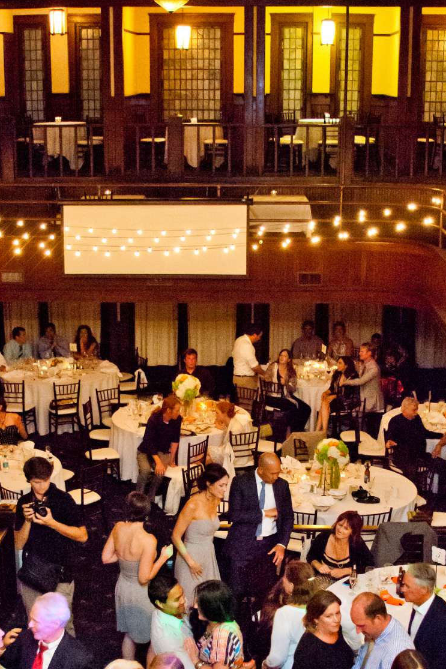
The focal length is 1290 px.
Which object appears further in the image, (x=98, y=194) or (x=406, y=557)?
(x=98, y=194)

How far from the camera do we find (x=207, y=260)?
15.1 metres

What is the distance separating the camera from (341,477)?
972 centimetres

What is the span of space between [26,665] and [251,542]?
2.60 m

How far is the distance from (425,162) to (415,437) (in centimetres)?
591

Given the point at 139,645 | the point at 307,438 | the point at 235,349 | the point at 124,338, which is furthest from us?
the point at 124,338

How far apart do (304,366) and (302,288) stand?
152 cm

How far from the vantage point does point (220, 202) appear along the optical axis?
49.0ft

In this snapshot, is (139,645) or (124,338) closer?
(139,645)

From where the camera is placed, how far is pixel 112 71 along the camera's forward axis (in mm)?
17072

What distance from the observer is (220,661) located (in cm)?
590

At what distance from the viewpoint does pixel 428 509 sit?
11.3 meters

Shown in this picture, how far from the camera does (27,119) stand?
1885 centimetres

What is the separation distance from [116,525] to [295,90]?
13.1 m

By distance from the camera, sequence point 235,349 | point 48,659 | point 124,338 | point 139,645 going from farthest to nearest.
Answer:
point 124,338
point 235,349
point 139,645
point 48,659

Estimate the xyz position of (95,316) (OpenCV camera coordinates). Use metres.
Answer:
(-1.81, -0.25, 18.43)

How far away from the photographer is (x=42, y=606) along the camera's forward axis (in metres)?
5.49

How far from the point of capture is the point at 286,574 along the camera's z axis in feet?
21.3

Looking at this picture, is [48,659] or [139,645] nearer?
[48,659]

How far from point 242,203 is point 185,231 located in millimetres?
734

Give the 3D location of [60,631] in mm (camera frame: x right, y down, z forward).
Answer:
(-706, 1292, 5535)

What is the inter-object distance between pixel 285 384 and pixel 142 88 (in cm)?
759

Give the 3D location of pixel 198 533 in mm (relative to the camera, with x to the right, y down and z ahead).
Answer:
(-145, 1205, 7759)
